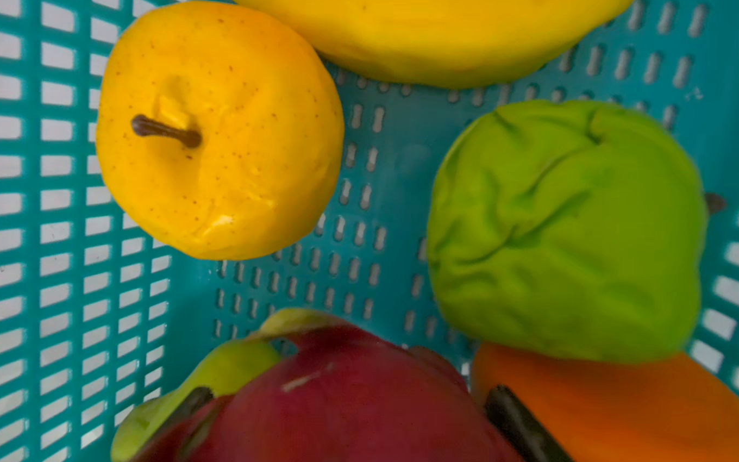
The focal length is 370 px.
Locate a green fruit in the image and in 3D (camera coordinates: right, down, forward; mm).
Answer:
(565, 230), at (45, 0, 88)

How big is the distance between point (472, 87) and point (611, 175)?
63 millimetres

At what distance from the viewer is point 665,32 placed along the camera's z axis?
125 millimetres

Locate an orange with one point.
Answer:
(655, 434)

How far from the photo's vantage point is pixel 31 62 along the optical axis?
0.327 feet

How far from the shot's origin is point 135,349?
0.533 feet

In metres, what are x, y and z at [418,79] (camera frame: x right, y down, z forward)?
(0.017, -0.051, 0.127)

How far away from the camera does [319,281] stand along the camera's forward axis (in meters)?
0.167

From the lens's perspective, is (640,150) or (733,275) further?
(733,275)

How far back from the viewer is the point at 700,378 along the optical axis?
0.108 m

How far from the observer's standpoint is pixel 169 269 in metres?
0.167

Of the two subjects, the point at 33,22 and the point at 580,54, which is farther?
the point at 580,54

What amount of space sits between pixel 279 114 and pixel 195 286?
0.120m

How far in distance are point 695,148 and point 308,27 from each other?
0.135 m

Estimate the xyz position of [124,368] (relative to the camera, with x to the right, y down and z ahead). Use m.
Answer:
(-0.110, 0.057, 0.161)

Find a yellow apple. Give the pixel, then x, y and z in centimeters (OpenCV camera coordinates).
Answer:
(220, 129), at (-3.9, -2.5, 9.1)

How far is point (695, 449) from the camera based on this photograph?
0.306 feet

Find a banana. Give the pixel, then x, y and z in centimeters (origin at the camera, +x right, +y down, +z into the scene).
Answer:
(430, 21), at (1.8, -6.0, 10.8)

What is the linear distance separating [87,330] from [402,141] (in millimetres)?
144

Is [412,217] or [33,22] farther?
[412,217]

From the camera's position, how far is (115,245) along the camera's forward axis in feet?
0.462
